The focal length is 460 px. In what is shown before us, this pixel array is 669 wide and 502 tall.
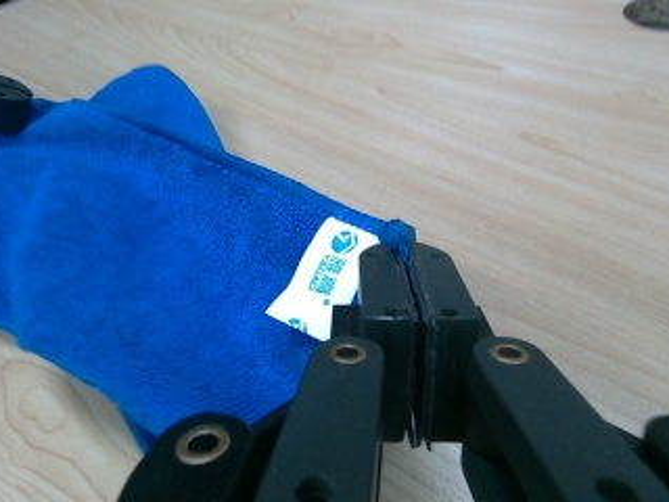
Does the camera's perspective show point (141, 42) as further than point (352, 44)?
Yes

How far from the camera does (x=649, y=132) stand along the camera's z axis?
213 mm

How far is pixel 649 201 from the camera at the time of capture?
0.612 ft

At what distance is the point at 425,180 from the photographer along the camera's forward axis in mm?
217

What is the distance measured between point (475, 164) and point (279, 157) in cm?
10.3

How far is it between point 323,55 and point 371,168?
0.124m

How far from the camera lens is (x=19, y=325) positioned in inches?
7.43

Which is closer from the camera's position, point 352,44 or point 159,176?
point 159,176

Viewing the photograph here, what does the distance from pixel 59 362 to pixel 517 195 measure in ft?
0.654

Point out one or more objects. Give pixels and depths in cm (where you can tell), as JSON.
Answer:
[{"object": "white tag", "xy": [323, 275]}, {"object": "cloth", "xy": [107, 229], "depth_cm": 21.2}]

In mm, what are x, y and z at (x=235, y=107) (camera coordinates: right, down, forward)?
(-61, -89, 285)

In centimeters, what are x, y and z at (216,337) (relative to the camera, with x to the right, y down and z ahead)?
(-4.3, 3.2, 17.0)

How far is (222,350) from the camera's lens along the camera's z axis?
0.548 feet

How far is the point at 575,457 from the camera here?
0.048 metres

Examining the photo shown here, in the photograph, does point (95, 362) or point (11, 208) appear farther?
point (11, 208)

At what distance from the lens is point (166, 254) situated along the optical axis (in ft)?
0.646

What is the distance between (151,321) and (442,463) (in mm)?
119

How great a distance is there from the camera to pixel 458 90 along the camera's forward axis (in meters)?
0.259
